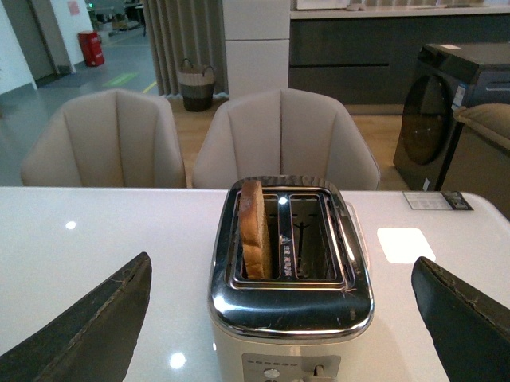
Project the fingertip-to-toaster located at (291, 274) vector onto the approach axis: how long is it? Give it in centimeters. Around 14.8cm
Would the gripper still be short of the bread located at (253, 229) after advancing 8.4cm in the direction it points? Yes
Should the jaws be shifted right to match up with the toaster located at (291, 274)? Yes
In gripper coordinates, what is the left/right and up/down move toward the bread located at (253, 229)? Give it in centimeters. Left by 1.0cm and down by 11.9cm
